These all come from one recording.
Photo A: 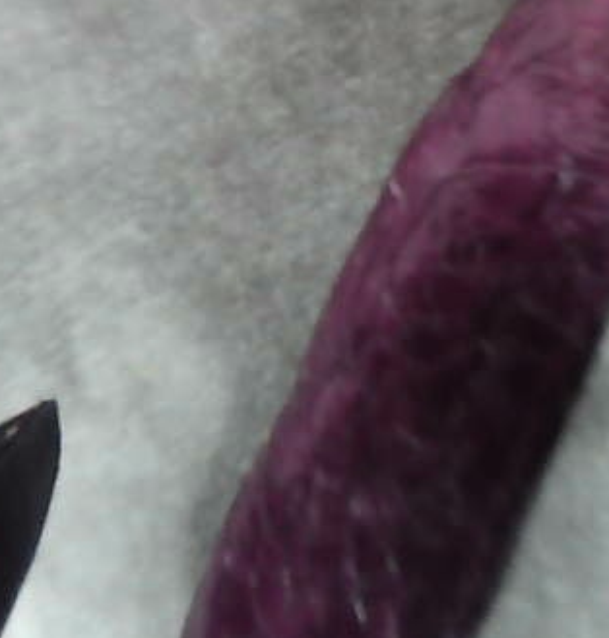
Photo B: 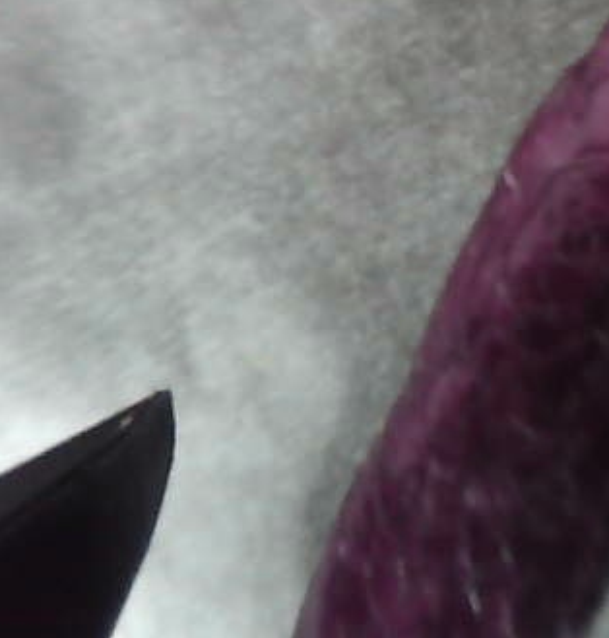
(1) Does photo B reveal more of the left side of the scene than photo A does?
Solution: Yes
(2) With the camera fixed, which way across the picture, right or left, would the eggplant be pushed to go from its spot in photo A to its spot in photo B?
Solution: Right
